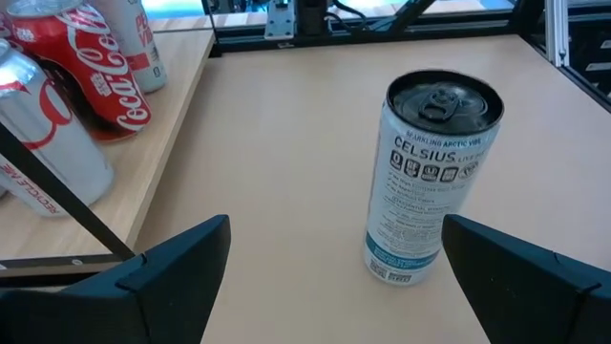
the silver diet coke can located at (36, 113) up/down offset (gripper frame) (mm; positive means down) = -26
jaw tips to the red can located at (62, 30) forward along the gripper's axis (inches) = 6
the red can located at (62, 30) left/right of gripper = left
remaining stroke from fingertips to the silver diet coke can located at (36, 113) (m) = 0.10
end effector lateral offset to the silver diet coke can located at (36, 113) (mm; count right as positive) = -185
